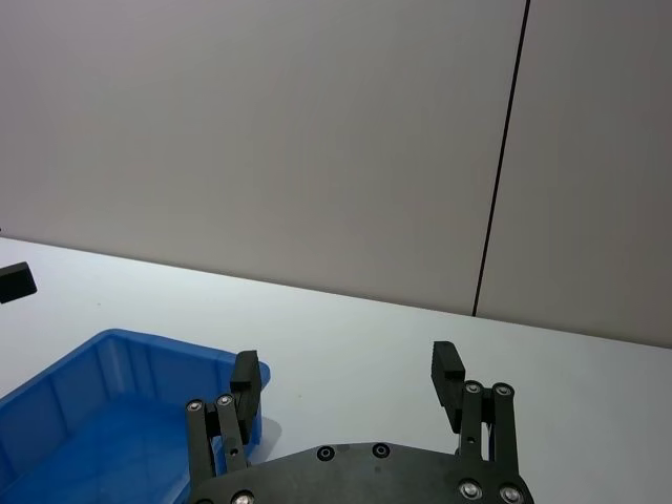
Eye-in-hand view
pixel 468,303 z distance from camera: 57 centimetres
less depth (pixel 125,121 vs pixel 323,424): pixel 323,424
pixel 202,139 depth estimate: 58 centimetres
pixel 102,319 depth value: 54 centimetres
